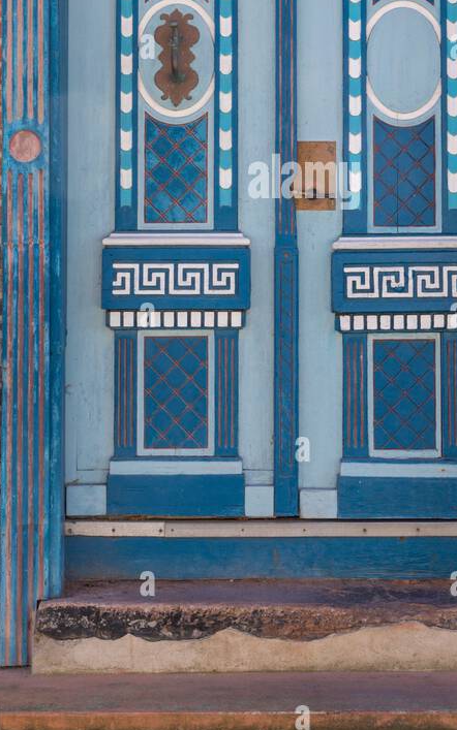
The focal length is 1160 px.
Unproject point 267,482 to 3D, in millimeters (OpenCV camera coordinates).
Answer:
(139, 411, 4165)

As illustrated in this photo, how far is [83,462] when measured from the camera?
419cm

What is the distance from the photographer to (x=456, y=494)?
4111mm

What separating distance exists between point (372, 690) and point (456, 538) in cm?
66

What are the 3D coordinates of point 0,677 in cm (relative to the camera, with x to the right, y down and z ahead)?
(-73, 100, 393)

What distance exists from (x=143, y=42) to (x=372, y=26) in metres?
0.82

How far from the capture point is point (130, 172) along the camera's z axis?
408 cm

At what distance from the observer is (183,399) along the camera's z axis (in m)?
4.15

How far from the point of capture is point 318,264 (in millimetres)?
4103

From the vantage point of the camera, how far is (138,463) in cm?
416

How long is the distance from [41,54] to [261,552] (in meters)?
1.87

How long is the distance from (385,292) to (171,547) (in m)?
1.16

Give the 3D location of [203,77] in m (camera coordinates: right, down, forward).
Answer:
(-0.09, -1.02, 4.04)

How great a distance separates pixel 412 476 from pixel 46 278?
1441 mm

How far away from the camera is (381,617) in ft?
12.6

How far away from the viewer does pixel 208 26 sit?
4.02 metres

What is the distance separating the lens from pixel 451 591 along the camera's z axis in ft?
13.1

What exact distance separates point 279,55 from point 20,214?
3.46 feet
